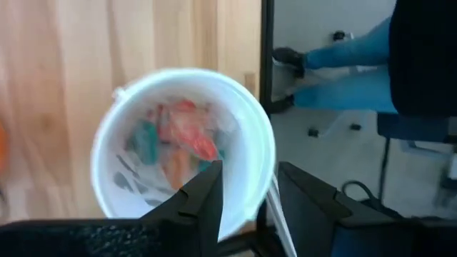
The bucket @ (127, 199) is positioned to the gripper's left.
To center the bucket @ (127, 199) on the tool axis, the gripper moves 0.098 meters left and 0.067 meters down.
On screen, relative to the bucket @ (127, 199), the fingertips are higher.
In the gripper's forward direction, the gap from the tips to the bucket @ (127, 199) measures 0.068 meters.
